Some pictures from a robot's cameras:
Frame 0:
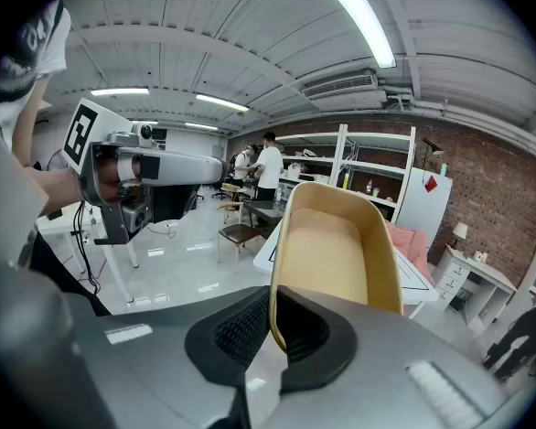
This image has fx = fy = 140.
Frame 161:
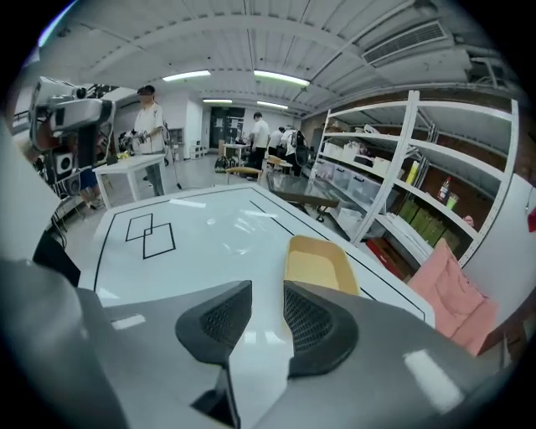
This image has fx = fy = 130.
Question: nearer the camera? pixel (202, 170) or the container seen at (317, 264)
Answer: The container seen at (317, 264)

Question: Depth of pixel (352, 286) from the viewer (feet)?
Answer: 0.6 feet

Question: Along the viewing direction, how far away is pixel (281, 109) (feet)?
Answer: 16.3 feet

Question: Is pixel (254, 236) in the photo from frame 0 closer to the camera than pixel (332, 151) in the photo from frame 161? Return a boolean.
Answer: True

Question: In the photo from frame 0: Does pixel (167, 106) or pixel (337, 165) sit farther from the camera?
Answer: Pixel (167, 106)

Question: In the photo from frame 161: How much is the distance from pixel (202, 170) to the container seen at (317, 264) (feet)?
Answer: 13.9 feet

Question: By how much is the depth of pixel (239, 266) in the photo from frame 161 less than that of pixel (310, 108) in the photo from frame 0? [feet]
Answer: 9.5 feet

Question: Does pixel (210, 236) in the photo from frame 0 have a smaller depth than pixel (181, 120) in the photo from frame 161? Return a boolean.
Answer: True

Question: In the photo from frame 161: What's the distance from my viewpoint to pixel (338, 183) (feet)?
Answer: 6.3 feet

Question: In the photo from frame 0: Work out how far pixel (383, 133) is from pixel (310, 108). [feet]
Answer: 7.0 feet

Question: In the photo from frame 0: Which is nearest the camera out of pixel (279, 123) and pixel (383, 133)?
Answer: Pixel (383, 133)

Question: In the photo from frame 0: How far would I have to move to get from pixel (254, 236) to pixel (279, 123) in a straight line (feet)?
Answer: 12.8 feet

